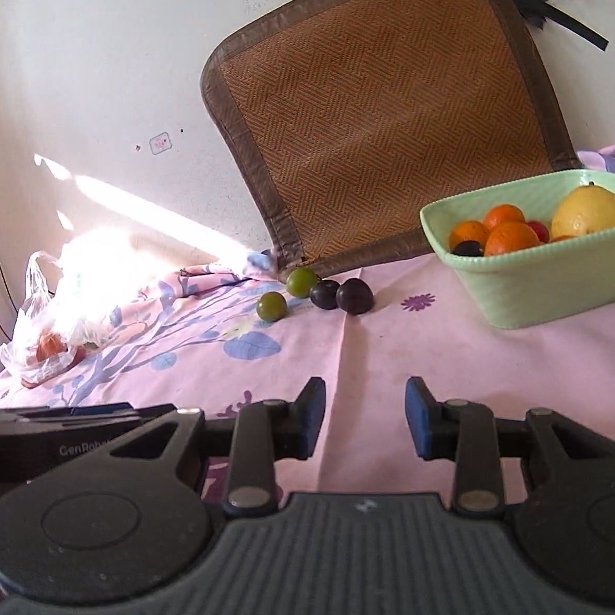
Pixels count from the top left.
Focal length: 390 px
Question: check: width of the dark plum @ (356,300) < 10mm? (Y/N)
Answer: N.

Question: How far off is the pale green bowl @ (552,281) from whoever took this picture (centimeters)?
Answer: Approx. 18.9cm.

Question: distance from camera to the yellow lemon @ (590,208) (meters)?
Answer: Approx. 0.211m.

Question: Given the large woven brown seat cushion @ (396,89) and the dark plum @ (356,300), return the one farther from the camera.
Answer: The large woven brown seat cushion.

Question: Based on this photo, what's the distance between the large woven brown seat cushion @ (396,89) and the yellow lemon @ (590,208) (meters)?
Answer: Approx. 0.276m.

